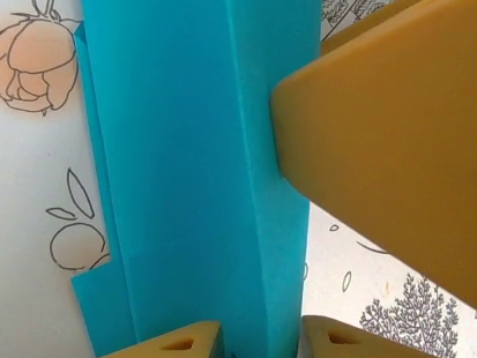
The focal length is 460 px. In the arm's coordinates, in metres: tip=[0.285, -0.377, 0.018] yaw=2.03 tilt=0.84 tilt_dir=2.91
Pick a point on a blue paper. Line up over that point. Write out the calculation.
Blue paper: pixel (191, 228)
Spot straight below the gripper: (260, 340)
Offset right in the picture ≈ -0.018 m
Offset up in the picture ≈ 0.024 m
Picture right, in the arm's axes = (cos(yaw), sin(yaw)) = (cos(2.03), sin(2.03)) = (-0.443, 0.896)
Picture up, in the arm's axes = (-sin(yaw), cos(yaw)) = (-0.896, -0.443)
Move = offset right × picture right + offset up × picture up = -0.018 × (-0.443, 0.896) + 0.024 × (-0.896, -0.443) = (-0.014, -0.027) m
New position = tip + move = (0.285, -0.377) + (-0.014, -0.027) = (0.271, -0.404) m
Distance to move = √((-0.014)² + (-0.027)²) = 0.030 m
Already lined up (within 0.02 m)? 0.030 ≥ 0.02, so no
